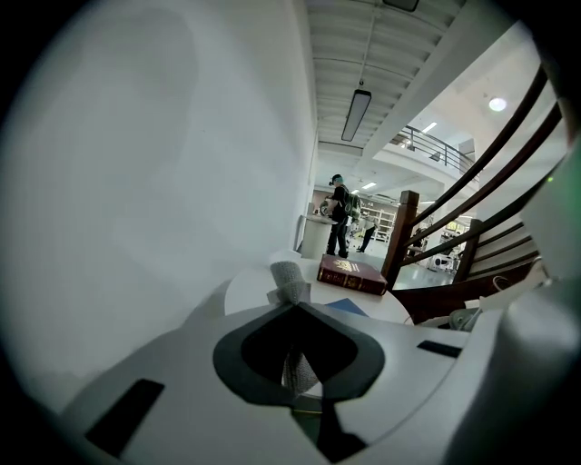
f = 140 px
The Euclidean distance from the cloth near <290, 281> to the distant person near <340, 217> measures 2454 millimeters.
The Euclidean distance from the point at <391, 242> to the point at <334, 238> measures 1195 millimeters.
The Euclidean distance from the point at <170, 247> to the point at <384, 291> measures 577 millimeters.
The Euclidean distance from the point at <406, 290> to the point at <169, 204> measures 1789 millimeters.
